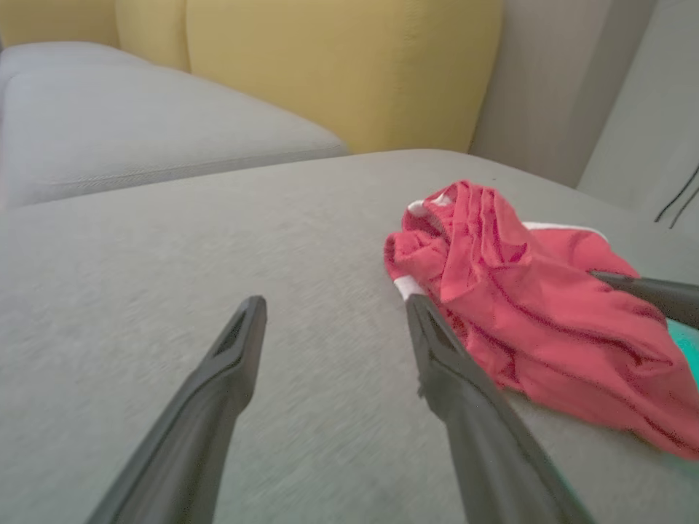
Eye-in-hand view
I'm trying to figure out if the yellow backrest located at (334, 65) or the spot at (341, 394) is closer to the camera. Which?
The spot at (341, 394).
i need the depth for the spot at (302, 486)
About 0.123 m.
